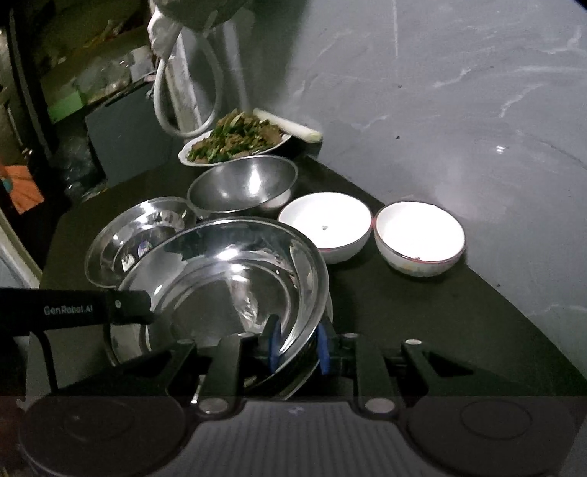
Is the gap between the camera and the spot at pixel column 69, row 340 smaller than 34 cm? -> Yes
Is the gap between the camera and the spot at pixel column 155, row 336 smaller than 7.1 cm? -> No
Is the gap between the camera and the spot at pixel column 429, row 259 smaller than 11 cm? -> No
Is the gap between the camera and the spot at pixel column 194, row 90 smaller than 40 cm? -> No
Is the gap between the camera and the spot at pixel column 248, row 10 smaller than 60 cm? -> Yes
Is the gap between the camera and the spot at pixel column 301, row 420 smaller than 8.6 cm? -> Yes
